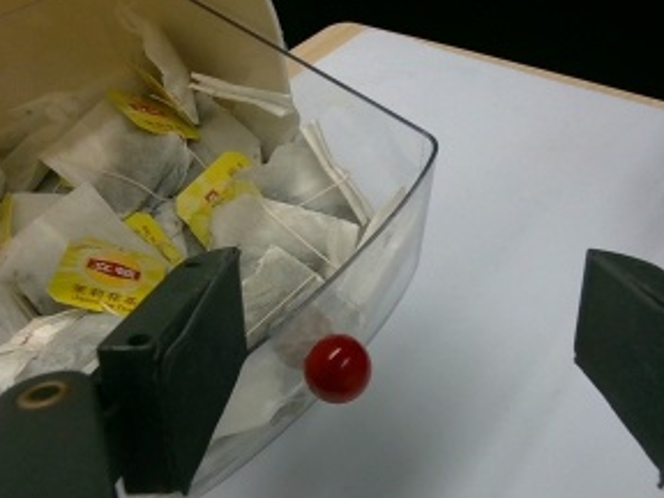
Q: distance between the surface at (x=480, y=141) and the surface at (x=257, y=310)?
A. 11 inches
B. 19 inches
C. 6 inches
A
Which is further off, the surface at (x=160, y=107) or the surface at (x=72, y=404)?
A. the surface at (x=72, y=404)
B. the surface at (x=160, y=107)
B
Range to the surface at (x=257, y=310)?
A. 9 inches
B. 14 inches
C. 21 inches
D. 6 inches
D
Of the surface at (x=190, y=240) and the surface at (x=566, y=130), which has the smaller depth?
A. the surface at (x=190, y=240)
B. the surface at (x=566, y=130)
A
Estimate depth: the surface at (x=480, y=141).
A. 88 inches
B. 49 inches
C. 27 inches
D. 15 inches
D
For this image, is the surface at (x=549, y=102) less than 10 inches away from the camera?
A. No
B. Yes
A
